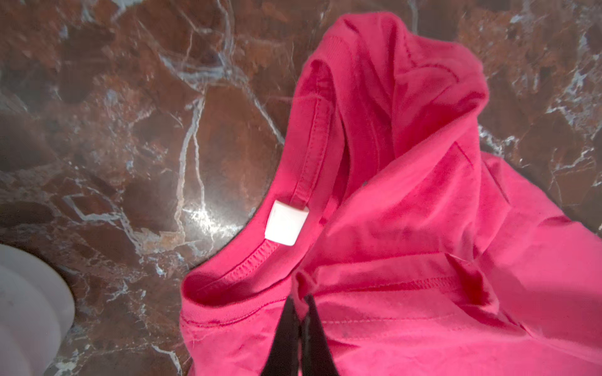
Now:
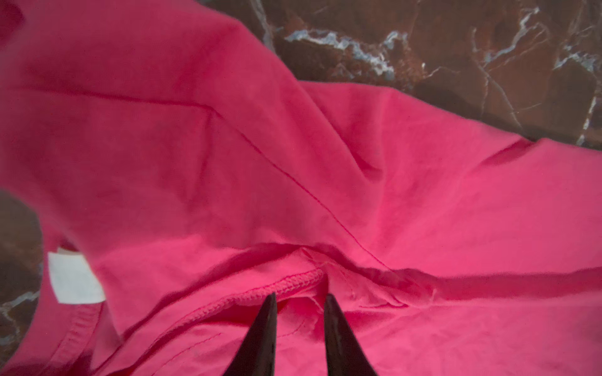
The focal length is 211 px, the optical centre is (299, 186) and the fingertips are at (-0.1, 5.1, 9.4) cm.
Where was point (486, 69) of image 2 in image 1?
[554, 173]
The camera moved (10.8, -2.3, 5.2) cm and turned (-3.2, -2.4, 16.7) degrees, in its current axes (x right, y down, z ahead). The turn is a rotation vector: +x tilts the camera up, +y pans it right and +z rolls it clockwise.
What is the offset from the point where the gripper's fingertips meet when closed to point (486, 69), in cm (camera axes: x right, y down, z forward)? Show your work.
In image 1: (554, 173)
Lens distortion: small
With the camera's turn undone = (554, 173) rotated by (3.2, 2.4, -16.7) degrees = (563, 81)
Shift in x = 563 - 486 = 77 px
Pixels from centre = 563 - 299 = 264 px
Depth = (focal length × move right - pixels from centre × move ahead) / shift = (211 × 10.8 - 264 × 5.2) / 77 = (2278.8 - 1372.8) / 77 = 906 / 77 = 11.8 cm
Right of the camera ≈ 10.5 cm
Down from the camera ≈ -6.2 cm
From the fingertips = (right, down, depth) - fingertips = (10.5, -6.2, 11.8) - (-0.1, 5.1, 9.4) = (10.6, -11.3, 2.4) cm
Between the fingers? no
